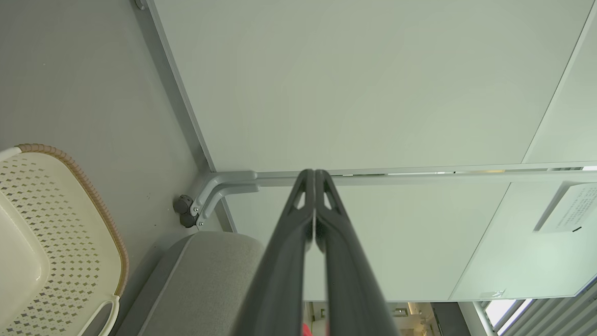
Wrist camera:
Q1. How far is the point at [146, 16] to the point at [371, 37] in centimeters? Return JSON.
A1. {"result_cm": 64.2}

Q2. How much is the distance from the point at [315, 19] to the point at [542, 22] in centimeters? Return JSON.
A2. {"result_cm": 57.8}

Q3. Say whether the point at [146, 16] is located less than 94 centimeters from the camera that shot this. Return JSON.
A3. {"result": true}

